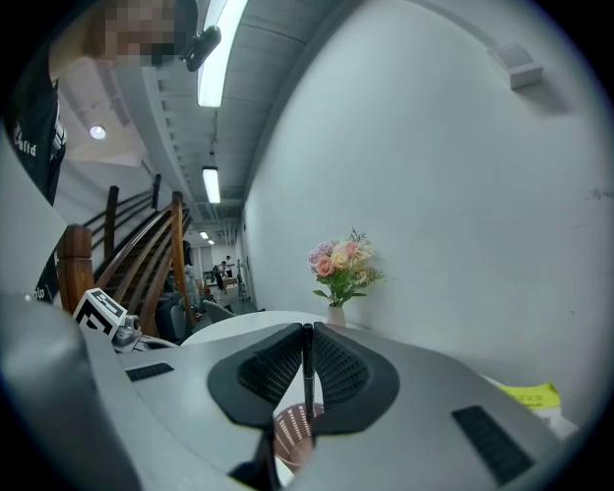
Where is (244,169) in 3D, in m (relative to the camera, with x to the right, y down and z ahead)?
(-1.091, -1.334, 2.347)

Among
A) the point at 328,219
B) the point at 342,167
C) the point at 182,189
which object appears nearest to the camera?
the point at 342,167

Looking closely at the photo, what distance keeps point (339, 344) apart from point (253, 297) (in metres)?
3.382

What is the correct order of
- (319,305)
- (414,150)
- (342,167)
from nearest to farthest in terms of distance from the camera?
(414,150)
(342,167)
(319,305)

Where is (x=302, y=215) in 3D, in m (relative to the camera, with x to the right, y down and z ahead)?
(-0.024, -0.161, 0.804)

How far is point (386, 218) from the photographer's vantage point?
0.381 meters

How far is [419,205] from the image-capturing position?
0.971ft

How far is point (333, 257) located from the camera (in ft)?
1.039

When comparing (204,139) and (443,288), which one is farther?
(204,139)

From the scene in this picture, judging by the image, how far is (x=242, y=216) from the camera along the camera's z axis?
3314 mm

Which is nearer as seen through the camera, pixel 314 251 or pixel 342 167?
pixel 314 251

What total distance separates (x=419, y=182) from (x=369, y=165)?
0.168m

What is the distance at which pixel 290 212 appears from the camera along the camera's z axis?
3.079ft

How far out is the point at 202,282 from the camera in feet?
11.349

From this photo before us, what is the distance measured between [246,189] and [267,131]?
1.552 metres

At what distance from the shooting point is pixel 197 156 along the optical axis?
5.745 ft

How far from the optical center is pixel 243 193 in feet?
9.956

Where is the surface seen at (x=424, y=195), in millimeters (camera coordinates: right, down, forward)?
(270, -117, 282)

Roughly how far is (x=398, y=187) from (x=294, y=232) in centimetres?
64.9

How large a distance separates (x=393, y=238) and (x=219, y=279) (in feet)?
14.086

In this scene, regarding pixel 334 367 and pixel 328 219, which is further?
pixel 328 219

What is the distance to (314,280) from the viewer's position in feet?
2.422

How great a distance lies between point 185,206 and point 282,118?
3090 mm
